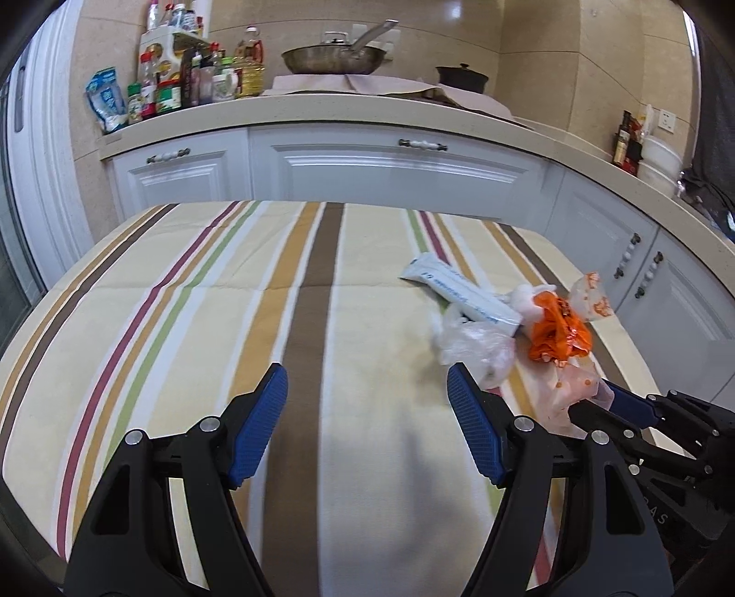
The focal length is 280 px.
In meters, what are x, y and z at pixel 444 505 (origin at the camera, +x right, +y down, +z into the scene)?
(0.041, 0.114, 0.120)

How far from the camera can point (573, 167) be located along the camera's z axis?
53.7 cm

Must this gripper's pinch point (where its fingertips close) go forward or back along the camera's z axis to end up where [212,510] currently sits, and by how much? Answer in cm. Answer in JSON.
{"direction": "back", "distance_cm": 8.7}

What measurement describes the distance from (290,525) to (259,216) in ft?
1.228

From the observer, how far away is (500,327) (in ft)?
0.664

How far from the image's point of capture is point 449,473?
13.5 cm

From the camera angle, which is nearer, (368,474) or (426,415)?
(368,474)

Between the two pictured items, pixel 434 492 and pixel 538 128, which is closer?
pixel 434 492

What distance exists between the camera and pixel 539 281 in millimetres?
303

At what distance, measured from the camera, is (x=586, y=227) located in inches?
21.67

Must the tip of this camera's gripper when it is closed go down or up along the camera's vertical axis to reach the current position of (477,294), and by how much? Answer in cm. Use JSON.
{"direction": "up", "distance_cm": 3.7}

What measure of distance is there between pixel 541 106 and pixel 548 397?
1040 mm

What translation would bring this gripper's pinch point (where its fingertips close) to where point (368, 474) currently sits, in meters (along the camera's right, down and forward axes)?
(0.000, 0.063, 0.004)

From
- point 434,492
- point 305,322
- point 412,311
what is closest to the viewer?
point 434,492

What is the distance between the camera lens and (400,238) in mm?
349

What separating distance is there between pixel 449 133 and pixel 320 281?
0.528 meters

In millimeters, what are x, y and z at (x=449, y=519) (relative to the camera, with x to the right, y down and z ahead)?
(44, 120, 113)

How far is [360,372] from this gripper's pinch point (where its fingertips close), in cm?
6.2

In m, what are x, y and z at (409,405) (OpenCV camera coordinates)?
(0.026, 0.070, 0.172)

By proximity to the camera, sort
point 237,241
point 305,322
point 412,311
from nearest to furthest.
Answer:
point 305,322, point 412,311, point 237,241

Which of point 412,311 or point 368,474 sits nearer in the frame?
point 368,474

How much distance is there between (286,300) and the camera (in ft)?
0.785

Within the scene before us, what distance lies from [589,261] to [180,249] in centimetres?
83.8

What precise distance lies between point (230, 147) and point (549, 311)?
636 mm

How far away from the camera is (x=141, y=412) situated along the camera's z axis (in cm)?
13.6

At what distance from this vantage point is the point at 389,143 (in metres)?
0.564

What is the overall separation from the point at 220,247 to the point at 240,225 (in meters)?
0.061
